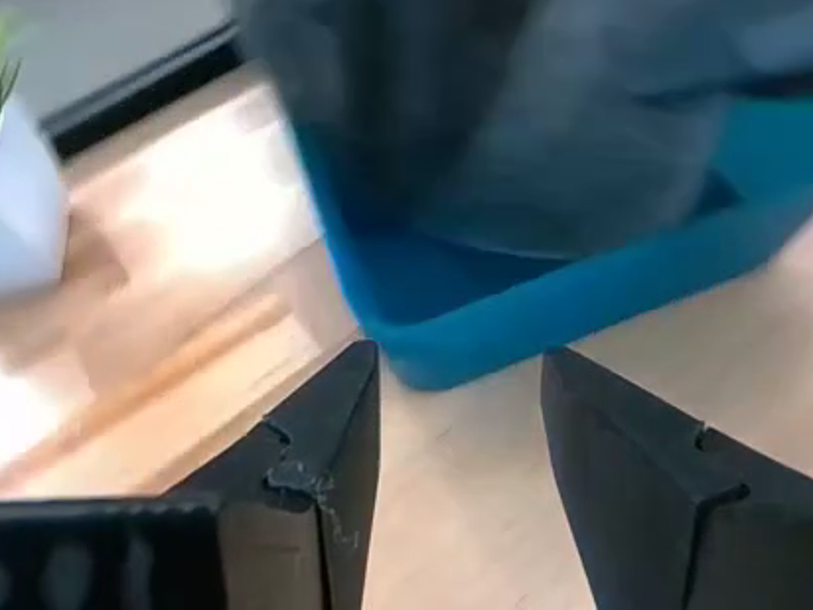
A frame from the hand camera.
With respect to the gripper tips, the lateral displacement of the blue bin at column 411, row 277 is 1 cm to the left.
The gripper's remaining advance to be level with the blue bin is 16 cm.
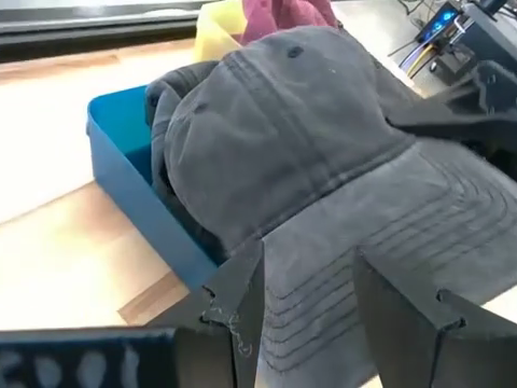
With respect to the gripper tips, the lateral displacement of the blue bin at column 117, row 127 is 14 cm to the left.
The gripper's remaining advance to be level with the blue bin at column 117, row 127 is 17 cm.
